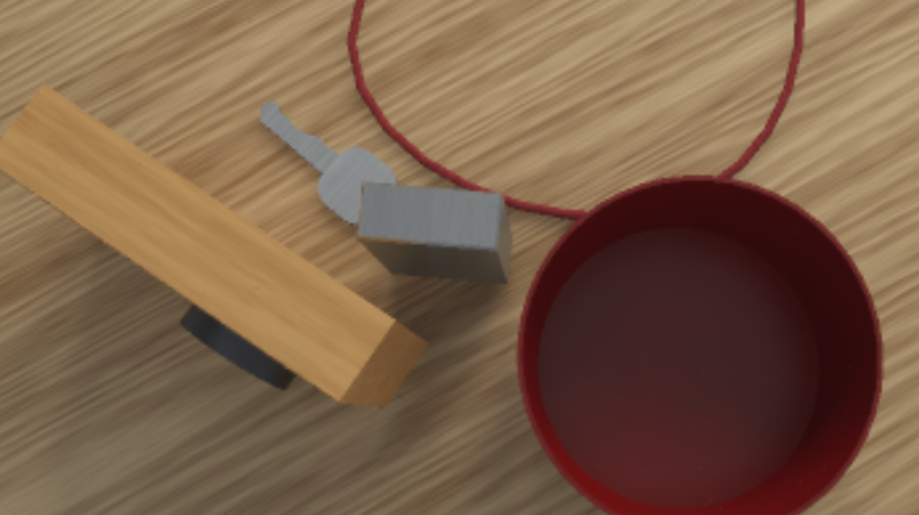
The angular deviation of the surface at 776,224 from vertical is 4 degrees.
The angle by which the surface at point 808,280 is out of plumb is 5 degrees.
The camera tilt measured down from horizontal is 79 degrees.
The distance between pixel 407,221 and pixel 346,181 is 7.7 centimeters.
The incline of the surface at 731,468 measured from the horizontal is 0 degrees.
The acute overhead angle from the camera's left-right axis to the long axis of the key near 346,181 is 41 degrees.
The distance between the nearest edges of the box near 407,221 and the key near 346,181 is 0.8 centimeters.
